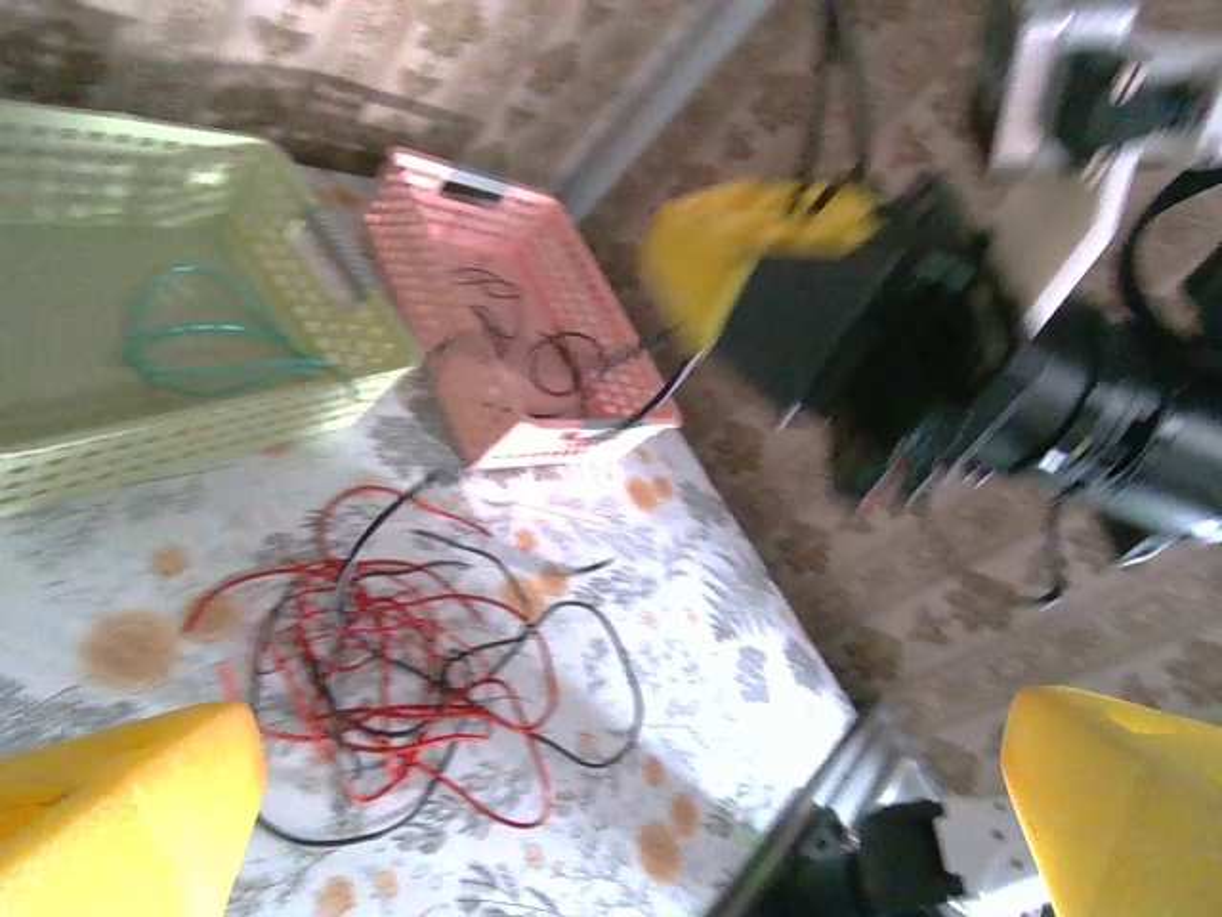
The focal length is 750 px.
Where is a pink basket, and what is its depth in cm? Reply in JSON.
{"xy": [499, 285], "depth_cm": 77.3}
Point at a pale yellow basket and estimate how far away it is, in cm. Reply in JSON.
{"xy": [111, 201], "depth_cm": 48.6}
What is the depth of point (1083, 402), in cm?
20.4
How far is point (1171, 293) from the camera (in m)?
0.643
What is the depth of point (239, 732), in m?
0.091
